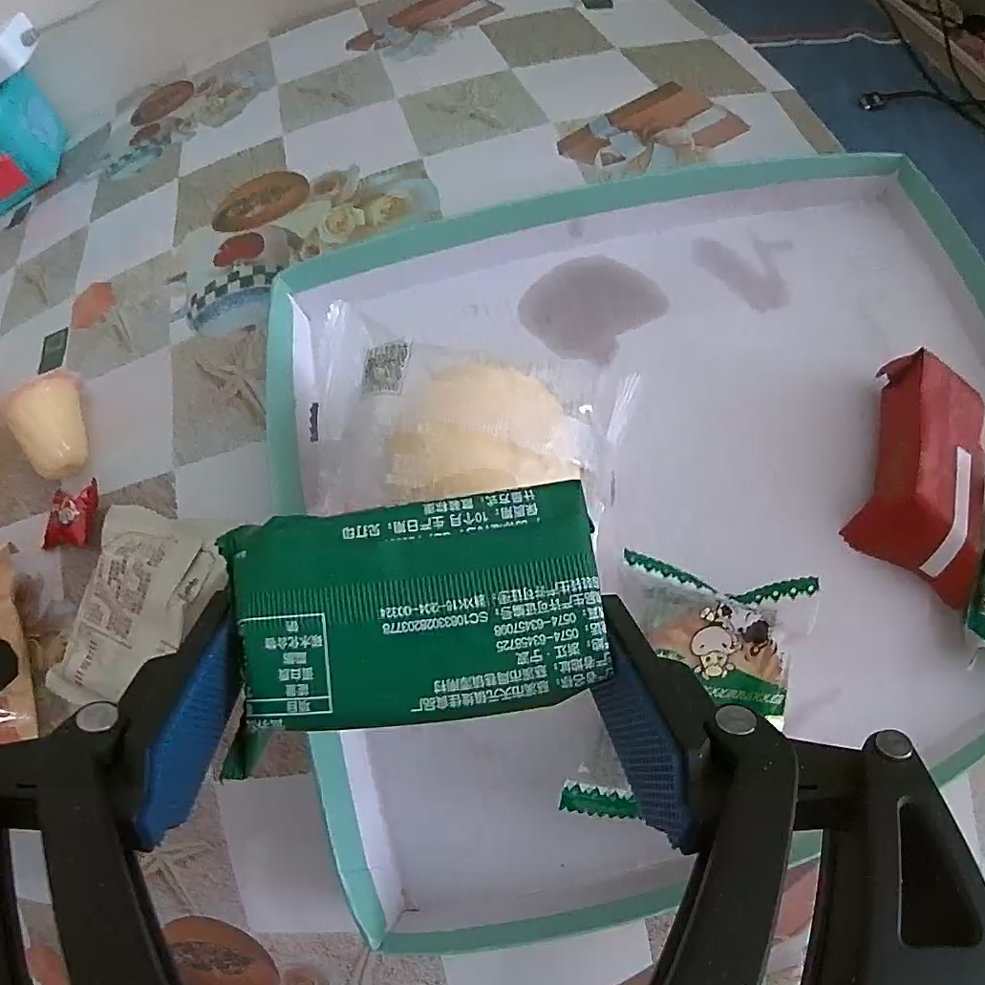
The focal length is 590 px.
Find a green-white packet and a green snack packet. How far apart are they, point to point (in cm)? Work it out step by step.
Green-white packet: at (731, 639), depth ≈ 13.7 cm
Green snack packet: at (444, 609), depth ≈ 10.0 cm
Difference in the image plane ≈ 8.5 cm
Depth difference = 13.7 − 10.0 = 3.7 cm
Distance = √(difference in the image plane² + depth difference²) = √(8.5² + 3.7²) = 9.3 cm
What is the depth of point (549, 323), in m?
0.208
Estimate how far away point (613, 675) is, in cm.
9.3
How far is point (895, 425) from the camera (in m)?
0.149
